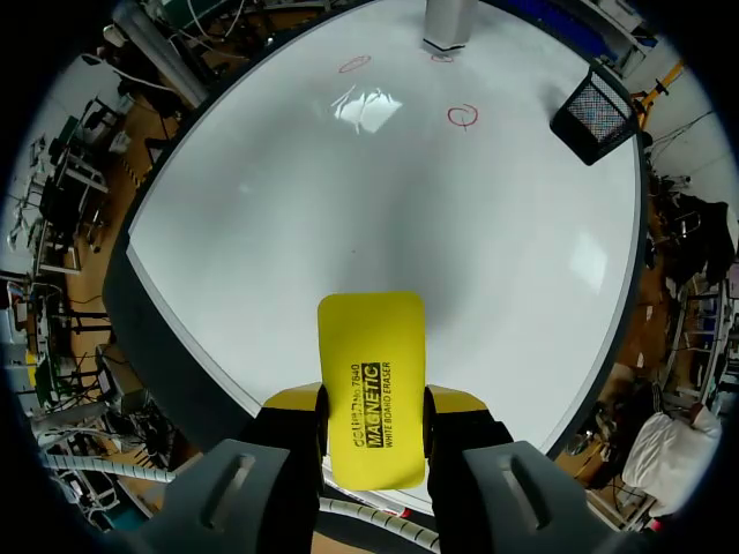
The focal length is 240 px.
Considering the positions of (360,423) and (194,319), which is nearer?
(360,423)

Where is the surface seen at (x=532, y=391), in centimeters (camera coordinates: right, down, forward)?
(14.3, 10.0, 17.1)

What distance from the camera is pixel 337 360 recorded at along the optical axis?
9.8 centimetres

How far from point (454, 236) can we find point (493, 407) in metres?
0.152

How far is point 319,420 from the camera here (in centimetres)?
7.7

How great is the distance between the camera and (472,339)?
17.9 cm

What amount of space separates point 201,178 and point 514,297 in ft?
1.116

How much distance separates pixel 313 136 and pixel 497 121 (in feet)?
0.632

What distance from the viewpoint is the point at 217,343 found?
189mm

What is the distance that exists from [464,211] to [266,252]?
0.171 metres

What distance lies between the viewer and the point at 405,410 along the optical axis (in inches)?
3.68

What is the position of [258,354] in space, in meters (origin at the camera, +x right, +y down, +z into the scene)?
(-0.101, 0.062, 0.186)

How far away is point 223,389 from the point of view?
0.185m

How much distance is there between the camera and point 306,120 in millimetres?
204

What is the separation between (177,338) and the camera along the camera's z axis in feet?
0.628

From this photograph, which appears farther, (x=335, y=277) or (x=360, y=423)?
(x=335, y=277)

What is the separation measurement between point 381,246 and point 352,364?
111 millimetres

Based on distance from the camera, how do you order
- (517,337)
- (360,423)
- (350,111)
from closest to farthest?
(360,423)
(517,337)
(350,111)

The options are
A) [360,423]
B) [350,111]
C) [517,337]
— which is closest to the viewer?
[360,423]

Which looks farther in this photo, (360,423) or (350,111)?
(350,111)

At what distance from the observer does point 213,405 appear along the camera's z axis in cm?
18.4

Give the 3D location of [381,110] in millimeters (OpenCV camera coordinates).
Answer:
(6, -173, 201)

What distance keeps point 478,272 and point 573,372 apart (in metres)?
0.150
